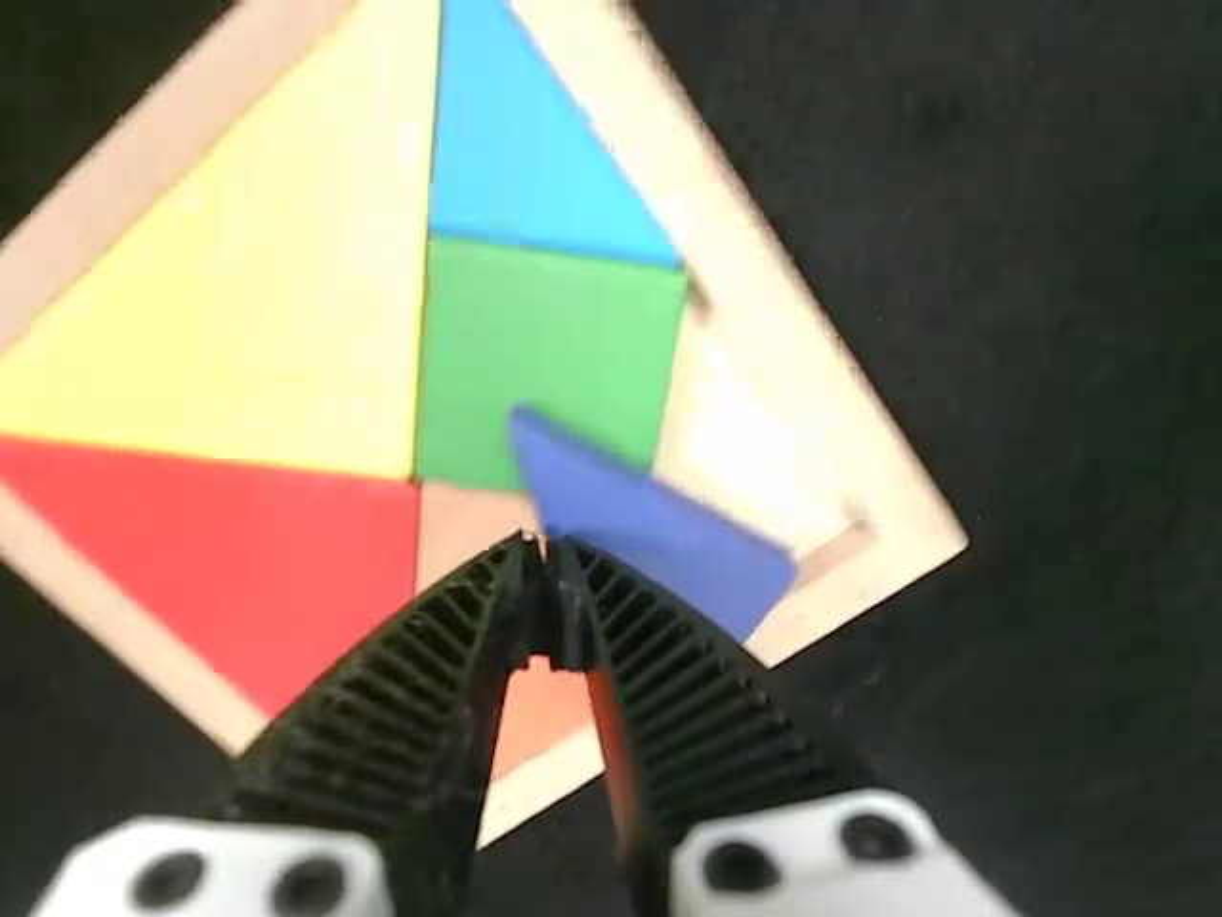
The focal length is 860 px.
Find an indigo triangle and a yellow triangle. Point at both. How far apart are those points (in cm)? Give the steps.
Indigo triangle: pixel (659, 537), depth ~ 13.4 cm
Yellow triangle: pixel (251, 308), depth ~ 12.5 cm
Gap in the image plane ~ 6.9 cm
Depth gap = 13.4 - 12.5 = 0.9 cm
Total distance = sqrt(gap in the image plane**2 + depth gap**2) = sqrt(6.9**2 + 0.9**2) = 7.0 cm
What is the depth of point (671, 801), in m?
0.083
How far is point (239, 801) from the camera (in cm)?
8.2
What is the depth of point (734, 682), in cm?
9.8
